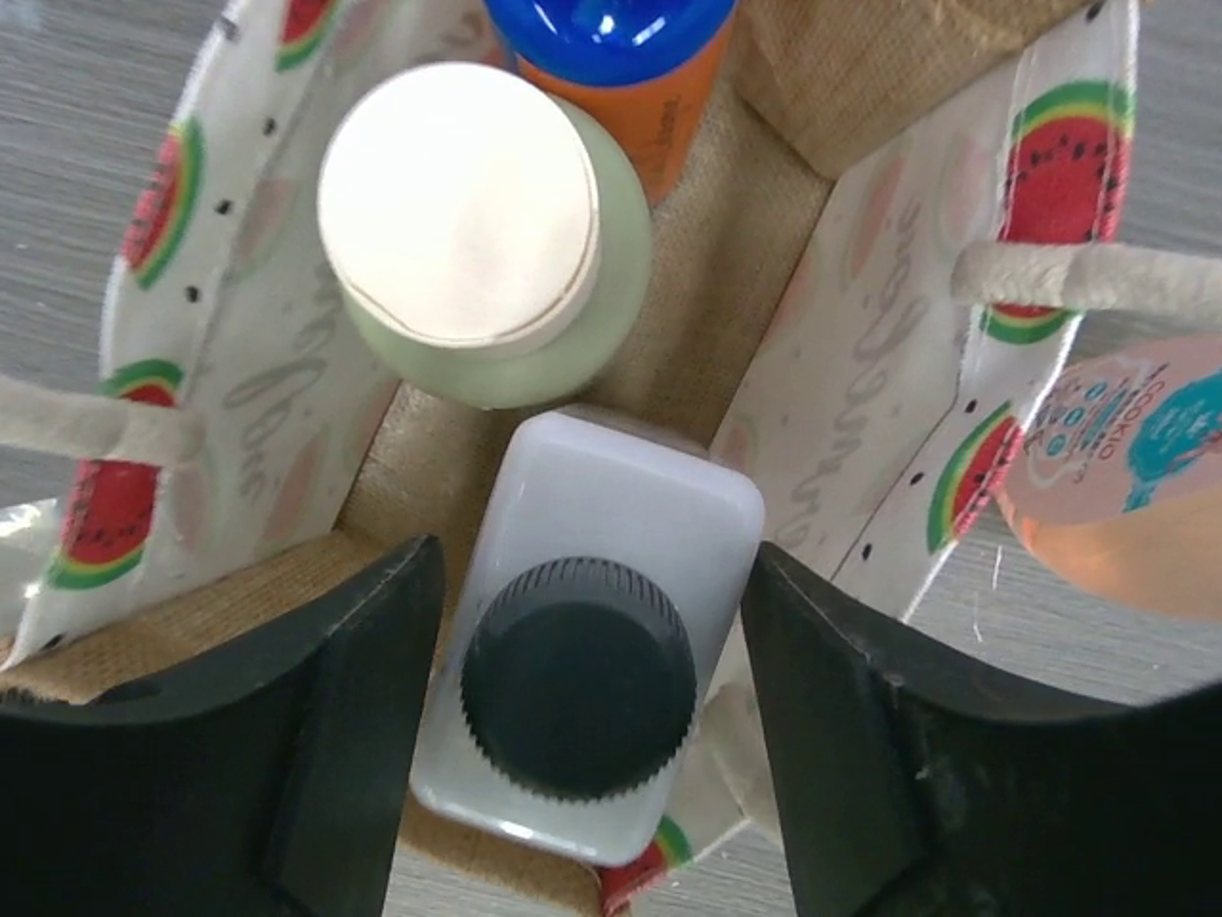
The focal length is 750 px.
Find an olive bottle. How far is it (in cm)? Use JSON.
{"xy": [459, 201], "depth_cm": 12.4}
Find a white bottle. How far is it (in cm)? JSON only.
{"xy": [611, 501], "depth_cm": 12.0}
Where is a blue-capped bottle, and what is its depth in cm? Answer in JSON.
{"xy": [611, 29], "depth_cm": 14.2}
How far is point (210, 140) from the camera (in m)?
0.14
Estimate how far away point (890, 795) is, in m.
0.07
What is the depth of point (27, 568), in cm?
29.3
